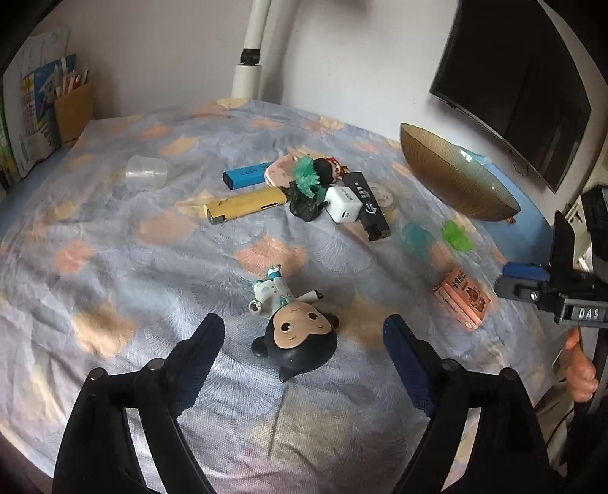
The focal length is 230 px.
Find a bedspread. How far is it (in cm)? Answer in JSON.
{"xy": [110, 275], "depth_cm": 13.5}
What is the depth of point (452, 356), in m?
0.148
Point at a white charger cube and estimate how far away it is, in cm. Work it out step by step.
Position in the image: (345, 206)
Endpoints: (328, 204), (362, 204)
Size in pixels = 362 - 328 = 34 px
Real size ≈ 3.3 cm
Depth = focal length · real size / size in pixels = 230 · 3.3 / 34 = 22.3 cm
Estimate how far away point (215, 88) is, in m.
0.352
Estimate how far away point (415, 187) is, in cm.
33.2
